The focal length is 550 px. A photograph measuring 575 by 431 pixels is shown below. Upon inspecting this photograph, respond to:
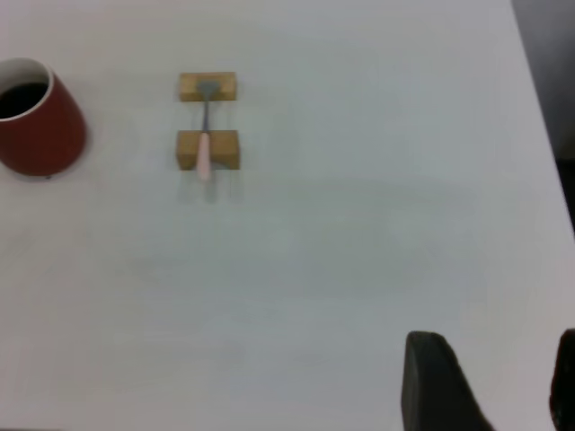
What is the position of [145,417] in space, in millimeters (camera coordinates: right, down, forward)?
(-117, 169, 470)

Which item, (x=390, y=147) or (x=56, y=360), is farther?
(x=390, y=147)

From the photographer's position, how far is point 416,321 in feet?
1.700

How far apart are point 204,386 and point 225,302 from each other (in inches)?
3.14

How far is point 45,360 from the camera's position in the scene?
492 mm

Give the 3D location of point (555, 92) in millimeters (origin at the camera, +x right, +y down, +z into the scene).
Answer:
(589, -275, 1189)

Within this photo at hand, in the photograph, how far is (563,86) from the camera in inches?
46.25

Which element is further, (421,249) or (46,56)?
(46,56)

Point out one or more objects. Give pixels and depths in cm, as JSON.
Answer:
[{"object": "spoon", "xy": [204, 145], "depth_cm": 56.0}]

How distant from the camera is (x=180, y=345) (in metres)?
0.501

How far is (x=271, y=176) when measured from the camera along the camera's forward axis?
1.949ft

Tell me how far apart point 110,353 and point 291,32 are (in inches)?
17.59

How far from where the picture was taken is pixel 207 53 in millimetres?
680

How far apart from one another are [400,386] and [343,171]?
0.764 feet

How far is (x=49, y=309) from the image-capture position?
515 millimetres

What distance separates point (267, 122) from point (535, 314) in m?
0.345

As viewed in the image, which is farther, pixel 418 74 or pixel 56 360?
pixel 418 74

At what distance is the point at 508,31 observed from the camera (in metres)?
0.715
